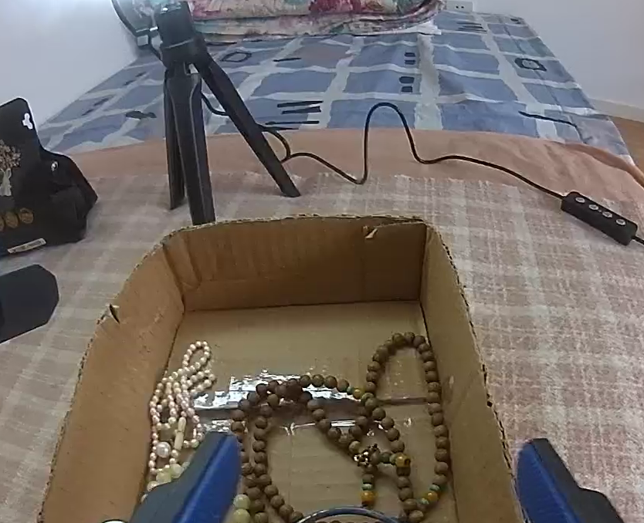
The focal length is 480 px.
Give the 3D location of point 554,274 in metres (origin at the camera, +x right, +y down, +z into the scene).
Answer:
(0.164, 0.006, 0.308)

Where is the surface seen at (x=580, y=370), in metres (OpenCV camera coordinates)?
(0.148, 0.061, 0.239)

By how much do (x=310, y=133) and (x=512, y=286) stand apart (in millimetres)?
304

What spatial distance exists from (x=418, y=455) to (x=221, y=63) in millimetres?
870

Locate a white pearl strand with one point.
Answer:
[181,395]

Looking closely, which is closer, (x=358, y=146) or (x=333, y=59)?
(x=358, y=146)

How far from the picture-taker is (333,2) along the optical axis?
3.149 ft

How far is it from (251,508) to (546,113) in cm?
60.9

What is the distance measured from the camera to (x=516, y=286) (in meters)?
0.30

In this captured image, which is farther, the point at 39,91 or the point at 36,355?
the point at 39,91

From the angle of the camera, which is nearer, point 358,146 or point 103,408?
point 103,408

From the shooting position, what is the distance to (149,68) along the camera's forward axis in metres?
0.98

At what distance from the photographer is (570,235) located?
13.43 inches

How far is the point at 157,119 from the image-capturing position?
0.65 meters

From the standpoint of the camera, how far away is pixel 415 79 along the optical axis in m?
0.72

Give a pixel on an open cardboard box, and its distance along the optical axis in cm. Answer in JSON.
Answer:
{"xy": [451, 318], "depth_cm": 22.0}

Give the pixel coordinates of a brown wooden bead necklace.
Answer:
(343, 422)

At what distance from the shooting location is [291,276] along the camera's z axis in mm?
289

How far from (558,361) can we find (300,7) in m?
0.99

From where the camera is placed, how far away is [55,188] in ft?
1.23
